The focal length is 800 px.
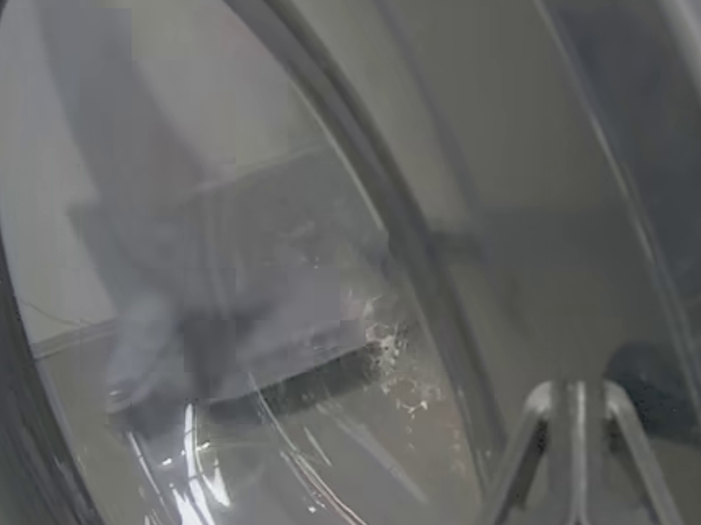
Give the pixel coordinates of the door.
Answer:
[205, 317]

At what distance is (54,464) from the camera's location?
382 mm

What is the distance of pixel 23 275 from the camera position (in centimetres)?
36.6

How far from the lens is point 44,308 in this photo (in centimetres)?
37.0

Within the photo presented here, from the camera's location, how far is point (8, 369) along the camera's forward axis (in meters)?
0.379
